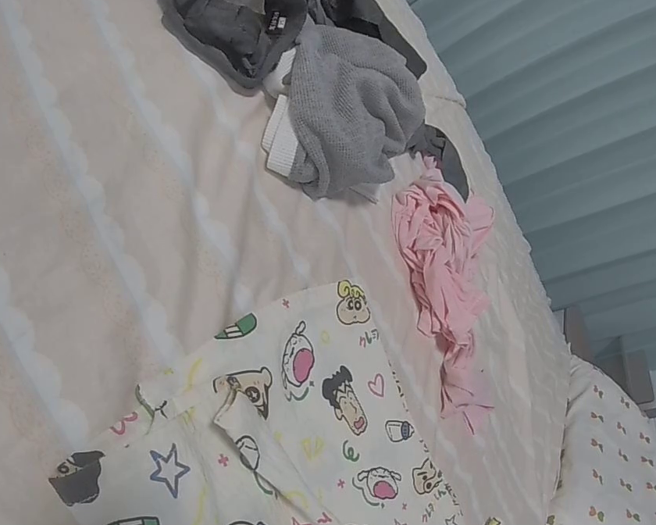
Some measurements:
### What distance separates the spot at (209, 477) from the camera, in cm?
~20.8 centimetres

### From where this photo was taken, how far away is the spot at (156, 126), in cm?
~30.5 centimetres

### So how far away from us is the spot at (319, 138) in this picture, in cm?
~38.1 centimetres

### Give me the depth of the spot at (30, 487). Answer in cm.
~15.2 centimetres

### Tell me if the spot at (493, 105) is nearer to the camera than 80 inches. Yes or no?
yes

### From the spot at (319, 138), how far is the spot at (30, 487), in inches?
~13.6 inches

